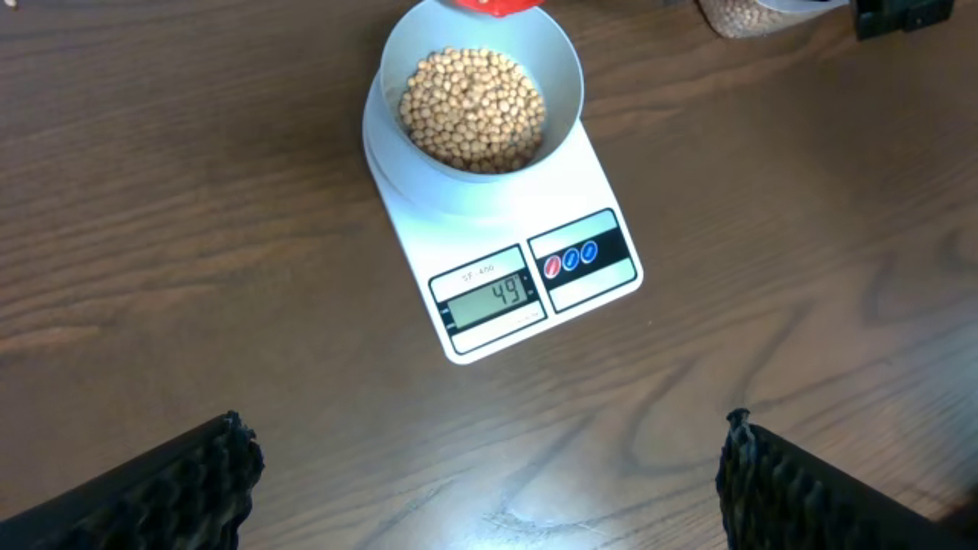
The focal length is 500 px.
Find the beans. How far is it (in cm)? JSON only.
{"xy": [469, 106], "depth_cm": 31.6}
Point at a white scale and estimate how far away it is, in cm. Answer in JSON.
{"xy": [505, 229], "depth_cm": 33.8}
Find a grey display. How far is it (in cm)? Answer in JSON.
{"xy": [489, 294], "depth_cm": 33.6}
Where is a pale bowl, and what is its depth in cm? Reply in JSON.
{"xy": [566, 77], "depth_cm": 30.7}
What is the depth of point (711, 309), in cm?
37.8
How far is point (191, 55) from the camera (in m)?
0.348
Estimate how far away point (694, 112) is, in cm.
40.2
